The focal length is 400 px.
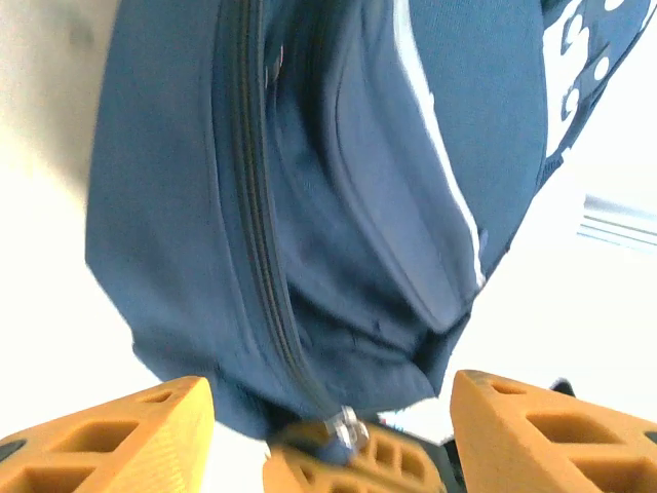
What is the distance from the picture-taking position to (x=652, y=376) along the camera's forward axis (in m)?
0.71

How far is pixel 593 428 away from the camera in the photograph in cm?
6.6

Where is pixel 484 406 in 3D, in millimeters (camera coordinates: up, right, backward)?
(-30, 30, -75)

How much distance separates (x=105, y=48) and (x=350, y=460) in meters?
0.16

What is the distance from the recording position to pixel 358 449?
0.14 metres

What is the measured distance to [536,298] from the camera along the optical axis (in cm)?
73.7

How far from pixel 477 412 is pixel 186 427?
0.06m

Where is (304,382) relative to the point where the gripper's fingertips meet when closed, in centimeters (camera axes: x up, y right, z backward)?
(-0.8, -0.8, -3.3)

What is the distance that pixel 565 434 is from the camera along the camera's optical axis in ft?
0.24

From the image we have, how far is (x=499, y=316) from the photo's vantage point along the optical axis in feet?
1.97

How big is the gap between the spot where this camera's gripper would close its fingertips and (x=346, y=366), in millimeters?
73

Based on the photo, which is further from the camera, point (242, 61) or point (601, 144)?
point (601, 144)

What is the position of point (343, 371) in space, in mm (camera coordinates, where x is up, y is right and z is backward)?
(-50, 7, -160)

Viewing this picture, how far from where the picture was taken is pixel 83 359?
169 mm

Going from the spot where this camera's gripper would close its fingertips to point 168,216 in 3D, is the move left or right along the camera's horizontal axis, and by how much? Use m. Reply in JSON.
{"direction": "left", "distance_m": 0.045}

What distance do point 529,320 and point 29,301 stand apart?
793 mm

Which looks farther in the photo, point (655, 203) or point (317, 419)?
point (655, 203)

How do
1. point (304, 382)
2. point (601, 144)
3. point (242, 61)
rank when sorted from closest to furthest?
point (242, 61)
point (304, 382)
point (601, 144)

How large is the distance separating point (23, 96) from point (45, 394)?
0.12m

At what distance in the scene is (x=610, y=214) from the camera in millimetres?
859

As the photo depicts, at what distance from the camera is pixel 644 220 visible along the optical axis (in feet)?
2.69

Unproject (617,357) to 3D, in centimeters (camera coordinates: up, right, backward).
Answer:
(-20.9, 55.0, -74.9)

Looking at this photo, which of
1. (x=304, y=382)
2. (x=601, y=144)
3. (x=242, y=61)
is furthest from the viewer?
(x=601, y=144)

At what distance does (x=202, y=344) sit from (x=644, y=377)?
87.6 cm

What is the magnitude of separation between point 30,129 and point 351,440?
146mm

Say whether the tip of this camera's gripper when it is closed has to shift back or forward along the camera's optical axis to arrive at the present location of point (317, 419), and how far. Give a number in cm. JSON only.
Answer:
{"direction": "forward", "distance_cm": 4.1}

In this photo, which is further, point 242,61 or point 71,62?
point 71,62
